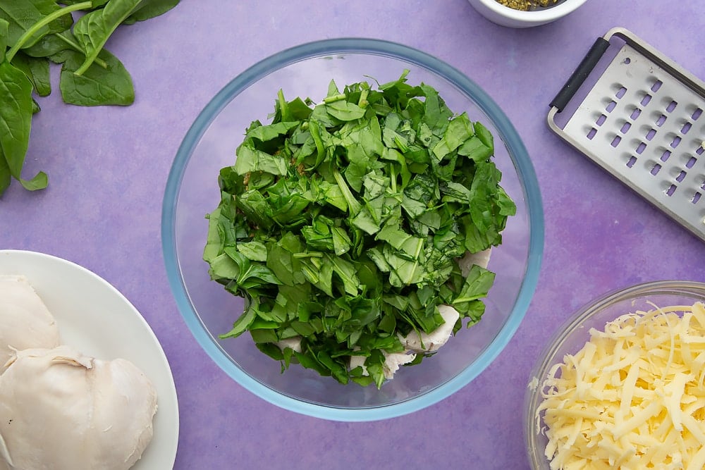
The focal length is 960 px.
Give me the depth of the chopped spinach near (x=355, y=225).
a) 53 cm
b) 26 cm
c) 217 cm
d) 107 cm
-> a)
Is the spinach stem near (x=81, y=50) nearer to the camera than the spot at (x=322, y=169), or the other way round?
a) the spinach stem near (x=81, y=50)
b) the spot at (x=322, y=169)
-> b)
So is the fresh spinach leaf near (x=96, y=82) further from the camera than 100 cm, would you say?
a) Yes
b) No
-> b)
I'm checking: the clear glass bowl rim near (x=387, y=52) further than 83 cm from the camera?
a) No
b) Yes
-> a)
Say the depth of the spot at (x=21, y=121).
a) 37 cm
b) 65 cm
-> b)
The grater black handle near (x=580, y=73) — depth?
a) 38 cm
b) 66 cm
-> b)
